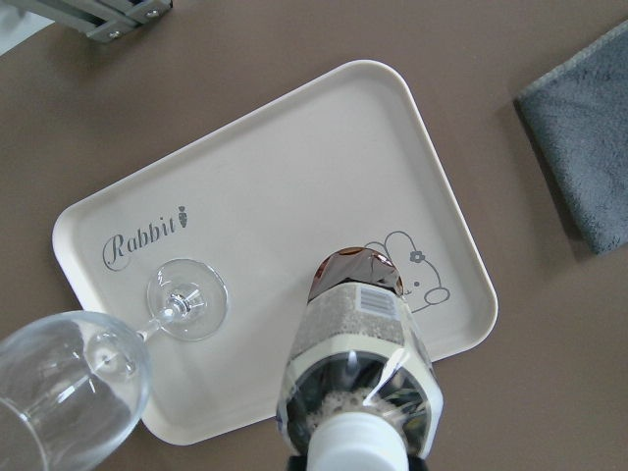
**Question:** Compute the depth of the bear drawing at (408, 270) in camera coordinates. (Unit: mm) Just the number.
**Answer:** 336

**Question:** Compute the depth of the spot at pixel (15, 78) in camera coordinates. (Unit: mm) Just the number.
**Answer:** 360

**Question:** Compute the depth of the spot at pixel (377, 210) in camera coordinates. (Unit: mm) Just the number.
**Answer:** 332

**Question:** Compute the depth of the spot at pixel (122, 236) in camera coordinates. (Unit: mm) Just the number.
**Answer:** 370

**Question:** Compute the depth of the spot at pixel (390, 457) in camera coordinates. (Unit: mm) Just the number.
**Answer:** 133

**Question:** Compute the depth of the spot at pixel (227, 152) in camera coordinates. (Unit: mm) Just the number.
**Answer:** 343

